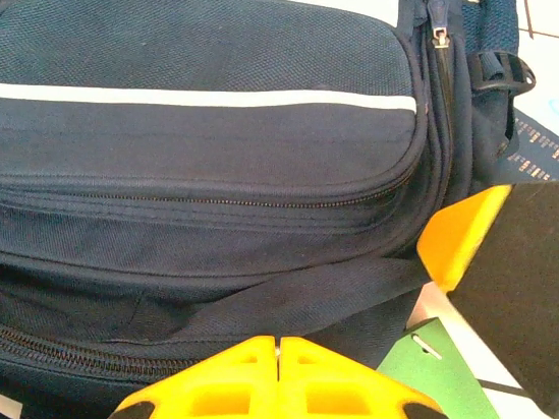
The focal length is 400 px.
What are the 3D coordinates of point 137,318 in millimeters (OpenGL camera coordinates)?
(-61, -47, -172)

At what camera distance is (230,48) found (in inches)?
8.25

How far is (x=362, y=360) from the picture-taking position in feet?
0.587

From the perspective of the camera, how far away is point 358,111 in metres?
0.189

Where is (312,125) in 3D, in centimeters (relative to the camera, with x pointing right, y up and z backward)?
(1.5, 3.8, -18.4)

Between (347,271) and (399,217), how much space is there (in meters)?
0.039

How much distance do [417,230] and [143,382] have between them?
0.130 m

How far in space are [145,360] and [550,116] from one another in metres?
0.309

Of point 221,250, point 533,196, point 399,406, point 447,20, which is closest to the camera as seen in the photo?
point 399,406

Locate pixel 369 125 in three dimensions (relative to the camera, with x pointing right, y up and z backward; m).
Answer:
(0.041, 0.039, -0.186)

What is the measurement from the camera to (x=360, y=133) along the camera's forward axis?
0.602 ft

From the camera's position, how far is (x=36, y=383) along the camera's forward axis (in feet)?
0.499

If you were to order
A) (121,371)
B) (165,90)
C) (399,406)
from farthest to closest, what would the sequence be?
(165,90), (121,371), (399,406)

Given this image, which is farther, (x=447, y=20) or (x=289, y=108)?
(x=447, y=20)

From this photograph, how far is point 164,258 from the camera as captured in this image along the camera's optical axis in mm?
169

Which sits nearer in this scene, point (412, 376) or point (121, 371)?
point (121, 371)

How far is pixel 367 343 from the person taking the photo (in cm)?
17.9

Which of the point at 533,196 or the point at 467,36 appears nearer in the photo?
the point at 533,196

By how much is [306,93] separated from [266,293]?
0.096m

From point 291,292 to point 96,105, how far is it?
123mm

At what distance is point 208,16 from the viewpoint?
0.730ft

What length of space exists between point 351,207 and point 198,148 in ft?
0.234

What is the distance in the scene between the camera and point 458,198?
0.199 meters
